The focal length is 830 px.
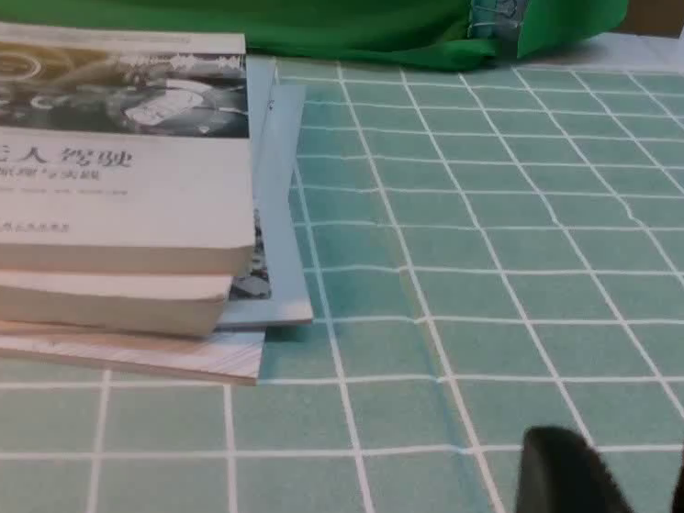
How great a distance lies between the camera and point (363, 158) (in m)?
0.515

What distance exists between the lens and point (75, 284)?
328 mm

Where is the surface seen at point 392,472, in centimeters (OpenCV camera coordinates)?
(1.9, 8.0, 30.8)

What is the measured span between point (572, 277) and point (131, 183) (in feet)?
0.734

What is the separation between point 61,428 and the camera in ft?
1.015

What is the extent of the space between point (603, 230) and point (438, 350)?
0.154 m

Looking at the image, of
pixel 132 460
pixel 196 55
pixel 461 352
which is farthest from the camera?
pixel 196 55

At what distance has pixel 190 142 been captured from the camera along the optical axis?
0.406 meters

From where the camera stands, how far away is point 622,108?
0.614m

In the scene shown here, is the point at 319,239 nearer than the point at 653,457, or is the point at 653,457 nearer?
the point at 653,457

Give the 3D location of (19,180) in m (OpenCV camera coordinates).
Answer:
(-0.141, -0.033, 0.364)

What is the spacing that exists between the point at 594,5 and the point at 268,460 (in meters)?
0.483

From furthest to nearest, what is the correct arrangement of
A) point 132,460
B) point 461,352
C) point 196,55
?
point 196,55, point 461,352, point 132,460

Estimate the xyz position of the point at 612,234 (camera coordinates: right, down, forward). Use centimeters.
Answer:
(15.1, -1.2, 46.8)

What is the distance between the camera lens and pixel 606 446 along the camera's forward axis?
33.4 centimetres

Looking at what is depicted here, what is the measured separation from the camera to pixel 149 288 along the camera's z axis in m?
0.329

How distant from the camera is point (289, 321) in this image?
0.358 m

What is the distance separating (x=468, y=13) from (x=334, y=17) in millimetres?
99

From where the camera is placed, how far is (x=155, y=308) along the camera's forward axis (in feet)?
1.080

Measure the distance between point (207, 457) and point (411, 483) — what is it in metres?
0.076

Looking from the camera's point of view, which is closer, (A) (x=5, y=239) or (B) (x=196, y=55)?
(A) (x=5, y=239)

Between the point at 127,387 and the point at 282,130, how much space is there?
232 mm

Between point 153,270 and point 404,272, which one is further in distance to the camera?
point 404,272
